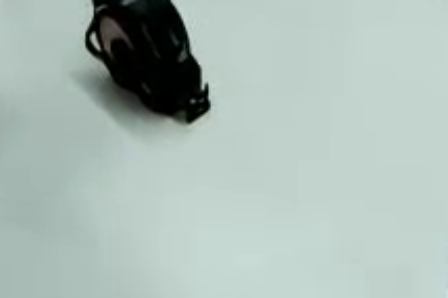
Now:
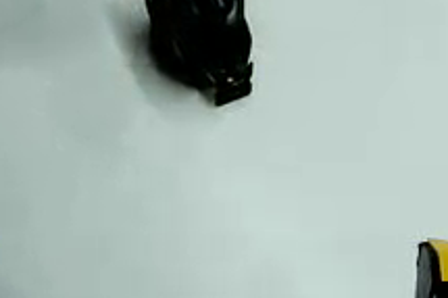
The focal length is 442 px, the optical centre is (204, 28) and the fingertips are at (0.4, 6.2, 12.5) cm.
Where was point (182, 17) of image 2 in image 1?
[147, 62]
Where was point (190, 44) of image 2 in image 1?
[157, 82]
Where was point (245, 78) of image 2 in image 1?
[204, 98]
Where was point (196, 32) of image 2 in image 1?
[161, 71]
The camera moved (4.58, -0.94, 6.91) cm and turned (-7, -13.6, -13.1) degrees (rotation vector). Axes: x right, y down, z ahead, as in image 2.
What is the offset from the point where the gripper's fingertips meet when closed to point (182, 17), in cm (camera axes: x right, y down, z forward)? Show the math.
Match in image 1: (147, 62)
Lens distortion: small
With the camera's turn undone = (147, 62) rotated by (7, 13.6, 13.1) degrees = (252, 6)
Disparity in x = 252 - 182 = 70 px
Pixels from centre = 252 - 204 = 48 px
Depth = (focal length * move right - pixels from centre * move ahead) / disparity = (442 * 4.58 - 48 * 6.91) / 70 = (2024.36 - 331.68) / 70 = 1692.68 / 70 = 24.2 cm
Right of the camera = (x - centre x) * depth / focal length = (182 - 204) * 24.2 / 442 = -1.2 cm
Down from the camera = (y - centre y) * depth / focal length = (17 - 28) * 24.2 / 442 = -0.6 cm
Offset = (right, down, depth) - fingertips = (-1.2, -0.6, 24.2) - (0.4, 6.2, 12.5) = (-1.6, -6.8, 11.7) cm
Would the fingertips close on that exact spot? no
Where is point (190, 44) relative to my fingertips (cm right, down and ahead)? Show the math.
Match in image 1: (157, 82)
Lens distortion: small
With the camera's turn undone = (157, 82) rotated by (7, 13.6, 13.1) degrees = (257, 28)
Disparity in x = 257 - 190 = 67 px
Pixels from centre = 257 - 204 = 53 px
Depth = (focal length * move right - pixels from centre * move ahead) / disparity = (442 * 4.58 - 53 * 6.91) / 67 = (2024.36 - 366.23) / 67 = 1658.13 / 67 = 24.7 cm
Right of the camera = (x - centre x) * depth / focal length = (190 - 204) * 24.7 / 442 = -0.8 cm
Down from the camera = (y - centre y) * depth / focal length = (44 - 28) * 24.7 / 442 = 0.9 cm
Offset = (right, down, depth) - fingertips = (-0.8, 0.9, 24.7) - (0.4, 6.2, 12.5) = (-1.2, -5.3, 12.2) cm
Would the fingertips close on that exact spot? no
